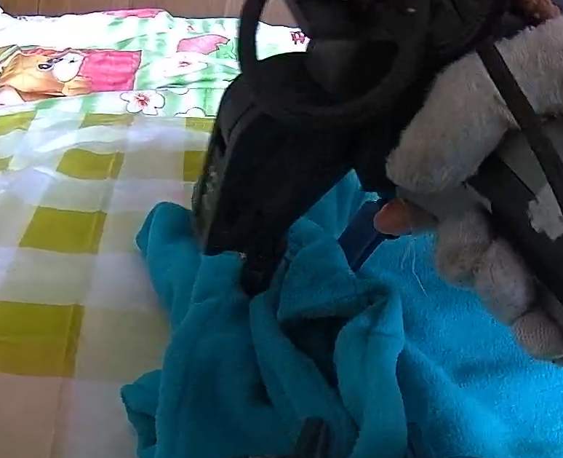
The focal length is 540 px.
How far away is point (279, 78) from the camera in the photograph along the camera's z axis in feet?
0.544

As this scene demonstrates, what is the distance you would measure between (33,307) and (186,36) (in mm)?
686

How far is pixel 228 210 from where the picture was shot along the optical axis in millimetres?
201

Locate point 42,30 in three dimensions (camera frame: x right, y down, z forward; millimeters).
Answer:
(-443, -371, 880)

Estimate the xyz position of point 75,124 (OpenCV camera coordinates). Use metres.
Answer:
(-0.218, -0.113, 0.536)

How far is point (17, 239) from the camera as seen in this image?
0.335 meters

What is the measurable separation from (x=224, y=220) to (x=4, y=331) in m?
0.149

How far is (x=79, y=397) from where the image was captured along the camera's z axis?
0.768 feet

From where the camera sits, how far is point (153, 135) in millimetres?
525

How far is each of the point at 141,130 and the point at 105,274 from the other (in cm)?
24.5

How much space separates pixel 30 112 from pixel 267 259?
1.488 feet

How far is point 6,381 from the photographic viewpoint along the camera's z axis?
0.759ft

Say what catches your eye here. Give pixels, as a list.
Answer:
- bright teal fleece garment [360, 356]

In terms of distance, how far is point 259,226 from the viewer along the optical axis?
213mm

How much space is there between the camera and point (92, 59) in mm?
662
